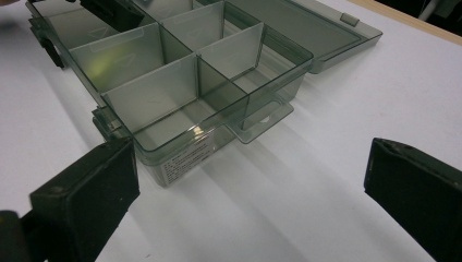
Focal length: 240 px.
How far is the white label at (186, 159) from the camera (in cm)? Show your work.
Actual span ≈ 3.3 cm
Edges: (163, 175), (212, 142)
Apparent span = √((212 − 163)² + (175 − 142)²) = 59 px
Depth = focal length × actual span / apparent span = 240 × 3.3 / 59 = 13.4 cm
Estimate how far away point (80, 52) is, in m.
0.151
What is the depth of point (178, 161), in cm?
12.7
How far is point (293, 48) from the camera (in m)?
0.172
